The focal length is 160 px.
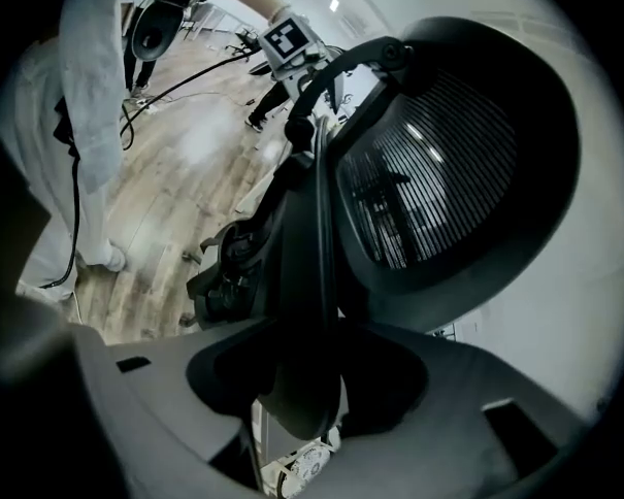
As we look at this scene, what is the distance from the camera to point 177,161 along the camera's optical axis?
808 millimetres

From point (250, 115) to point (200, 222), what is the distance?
1.525m

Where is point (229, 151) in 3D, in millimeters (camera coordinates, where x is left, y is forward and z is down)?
(775, 1193, -923)

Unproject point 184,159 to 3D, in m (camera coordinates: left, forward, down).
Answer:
(0.957, 0.848, -0.667)

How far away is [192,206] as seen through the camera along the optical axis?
866 millimetres

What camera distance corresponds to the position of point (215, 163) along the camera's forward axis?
1.053 meters

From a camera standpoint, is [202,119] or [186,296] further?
[202,119]

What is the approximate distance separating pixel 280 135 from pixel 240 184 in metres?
1.304

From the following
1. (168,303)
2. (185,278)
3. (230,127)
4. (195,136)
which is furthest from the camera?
(230,127)

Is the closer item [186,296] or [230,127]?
[186,296]

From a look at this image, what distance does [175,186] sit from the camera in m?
0.787

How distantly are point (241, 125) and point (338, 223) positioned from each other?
2068mm

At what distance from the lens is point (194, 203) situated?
0.880m

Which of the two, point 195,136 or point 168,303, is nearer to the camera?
point 168,303

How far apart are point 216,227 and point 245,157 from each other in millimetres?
850

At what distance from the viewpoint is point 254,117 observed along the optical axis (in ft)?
4.667

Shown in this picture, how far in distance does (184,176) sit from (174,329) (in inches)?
39.11

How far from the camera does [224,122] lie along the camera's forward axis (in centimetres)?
119.8

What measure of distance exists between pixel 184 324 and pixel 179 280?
0.817ft

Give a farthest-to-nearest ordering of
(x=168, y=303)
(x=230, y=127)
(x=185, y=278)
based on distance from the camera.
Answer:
1. (x=230, y=127)
2. (x=185, y=278)
3. (x=168, y=303)

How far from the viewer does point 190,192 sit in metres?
0.866

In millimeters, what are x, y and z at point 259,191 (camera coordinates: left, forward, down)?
(350, 958, -387)

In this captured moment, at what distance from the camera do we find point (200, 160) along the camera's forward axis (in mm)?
956
